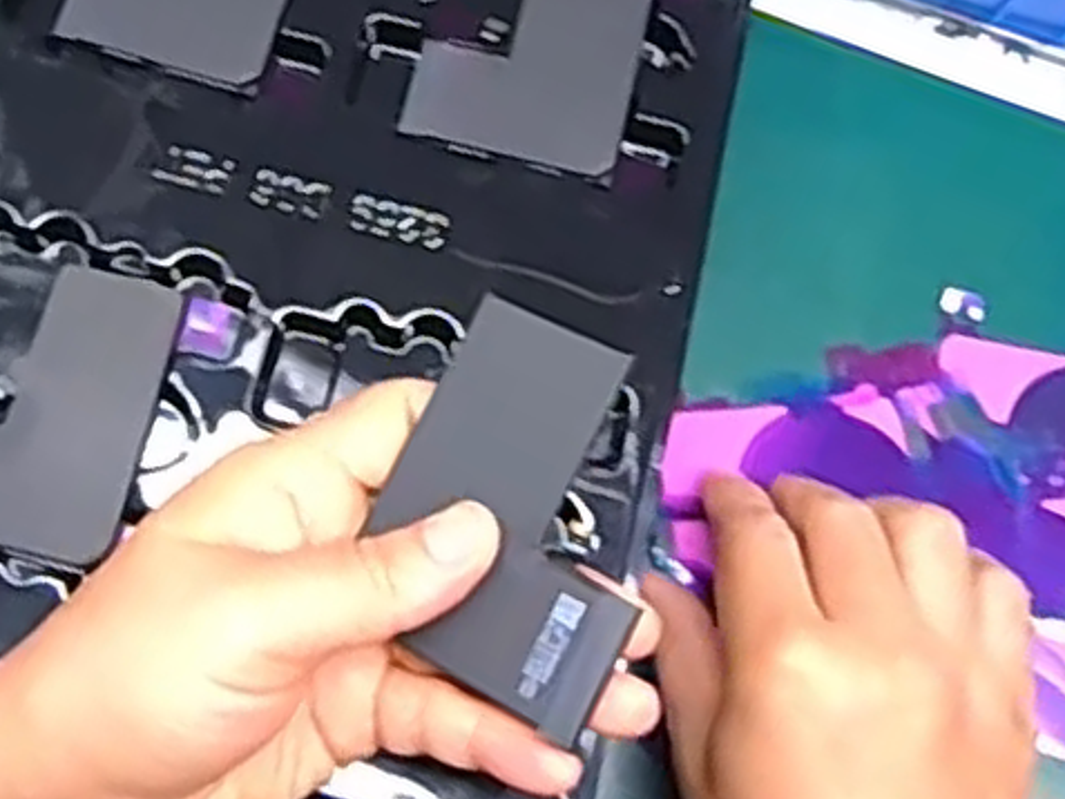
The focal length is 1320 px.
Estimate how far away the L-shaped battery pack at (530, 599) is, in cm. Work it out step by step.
Endpoints: (612, 348), (447, 680)
True size ≈ 7.9 cm
Apparent size = √((612 - 447)² + (680 - 348)²) = 371 px
Distance = focal length · true size / apparent size = 1320 · 7.9 / 371 = 28.1 cm
